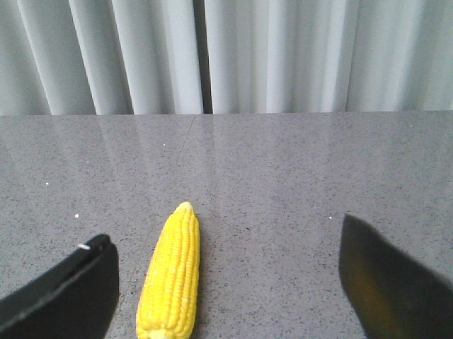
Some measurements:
- the corn L/R of the jaws: Left
- Vertical direction from the gripper axis to the corn in wrist view: Down
- jaw tips to the corn forward along the gripper's pointing direction: 0.166 m
